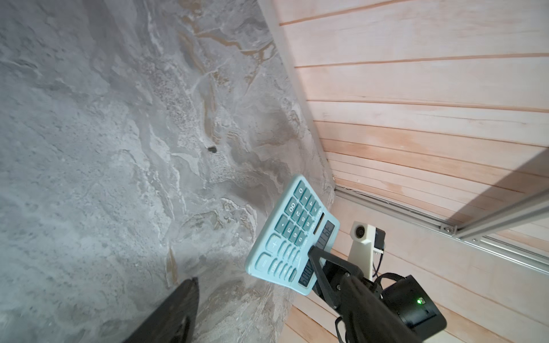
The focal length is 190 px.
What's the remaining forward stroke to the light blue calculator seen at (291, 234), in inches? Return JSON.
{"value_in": 4.2}
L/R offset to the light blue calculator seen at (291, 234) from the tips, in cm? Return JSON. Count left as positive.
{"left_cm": -2.5}
